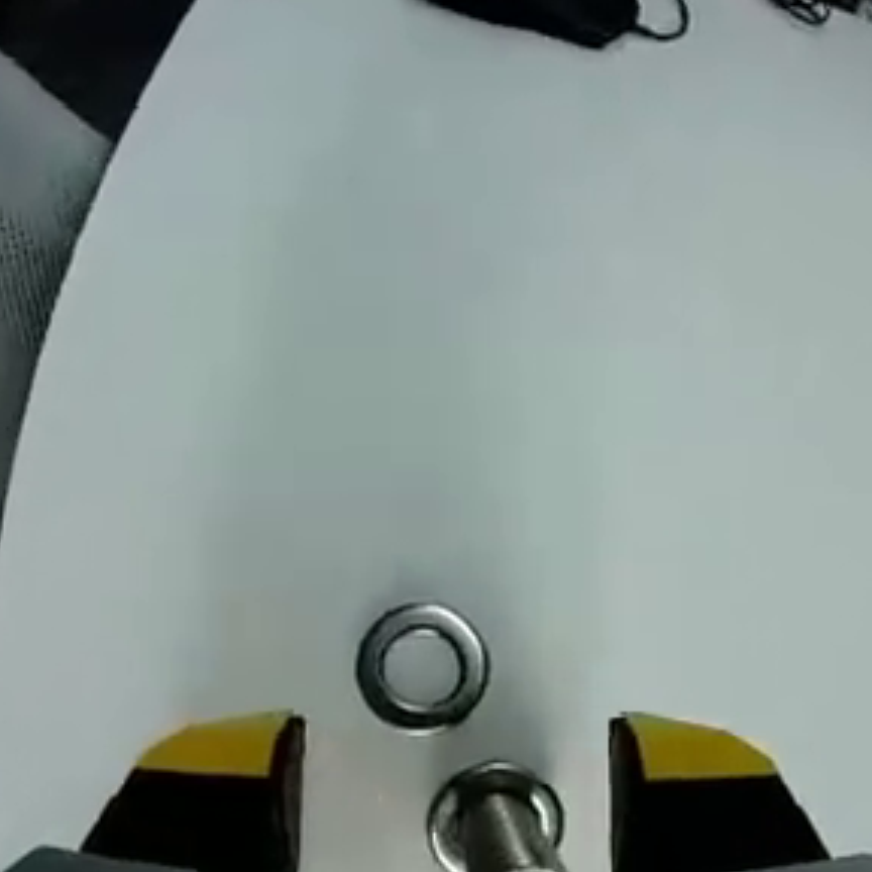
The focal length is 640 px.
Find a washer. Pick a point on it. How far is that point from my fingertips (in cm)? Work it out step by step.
Where the fingertips would meet: pixel (483, 701), depth ~ 12.8 cm
Washer: pixel (422, 619), depth ~ 17.6 cm
Ahead = object depth - fingertip depth = 17.6 - 12.8 = 4.8 cm
Right of the fingertips ~ -1.4 cm
Down from the fingertips ~ -0.5 cm
Distance = sqrt(ahead**2 + right**2 + down**2) = sqrt(4.8**2 + (-1.4)**2 + (-0.5)**2) = 5.0 cm
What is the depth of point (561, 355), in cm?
20.2
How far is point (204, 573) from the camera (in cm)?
17.8
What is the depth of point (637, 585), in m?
0.180
